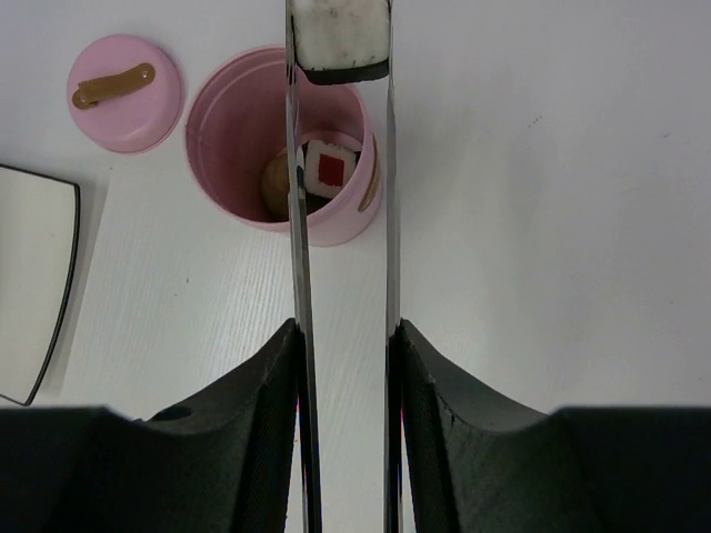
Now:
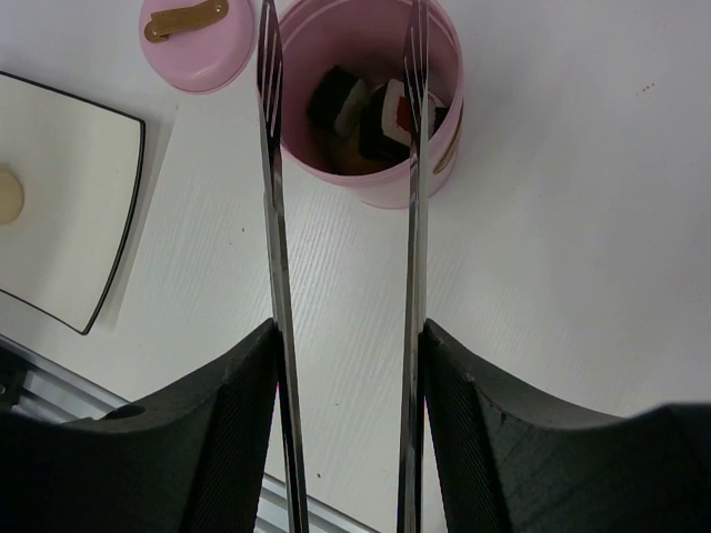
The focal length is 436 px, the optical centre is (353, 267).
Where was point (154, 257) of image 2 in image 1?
[99, 316]
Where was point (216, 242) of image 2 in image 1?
[161, 295]
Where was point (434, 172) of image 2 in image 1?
[359, 210]
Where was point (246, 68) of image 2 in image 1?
[175, 128]
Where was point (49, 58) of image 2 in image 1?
out of view
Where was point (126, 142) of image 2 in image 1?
[61, 206]
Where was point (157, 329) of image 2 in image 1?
[106, 389]
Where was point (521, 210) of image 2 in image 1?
[445, 235]
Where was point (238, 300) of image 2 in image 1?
[188, 350]
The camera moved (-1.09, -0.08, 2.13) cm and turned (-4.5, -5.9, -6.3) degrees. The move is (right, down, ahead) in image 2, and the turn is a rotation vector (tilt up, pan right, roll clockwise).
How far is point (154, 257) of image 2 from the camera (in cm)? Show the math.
Same point in image 1: (99, 316)
Lens distortion: small
Without the rotation = (99, 316) rotated by (4.5, 5.9, 6.3) degrees = (155, 256)
Parallax in x = 155 - 154 = 1 px, too small to triangulate
Depth: about 42.0 cm
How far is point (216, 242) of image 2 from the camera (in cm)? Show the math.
Same point in image 1: (161, 295)
Lens distortion: small
Without the rotation = (161, 295) rotated by (4.5, 5.9, 6.3) degrees = (212, 242)
Parallax in x = 212 - 216 = -4 px, too small to triangulate
Depth: about 40.5 cm
